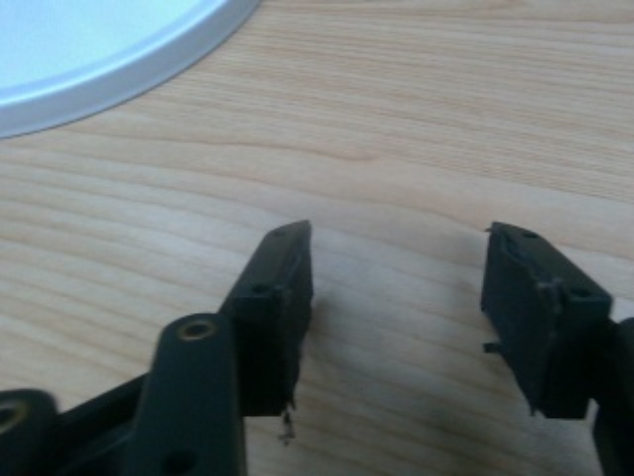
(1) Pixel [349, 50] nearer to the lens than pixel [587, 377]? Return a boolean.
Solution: false
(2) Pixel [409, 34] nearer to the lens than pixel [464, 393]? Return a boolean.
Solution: false
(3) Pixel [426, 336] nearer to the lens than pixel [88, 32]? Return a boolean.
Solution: true
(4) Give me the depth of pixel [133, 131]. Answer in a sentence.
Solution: Pixel [133, 131] lies at roughly 153 mm from the camera.
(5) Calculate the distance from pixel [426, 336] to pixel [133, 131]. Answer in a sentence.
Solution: Measured in 3D, the distance from pixel [426, 336] to pixel [133, 131] is 119 mm.
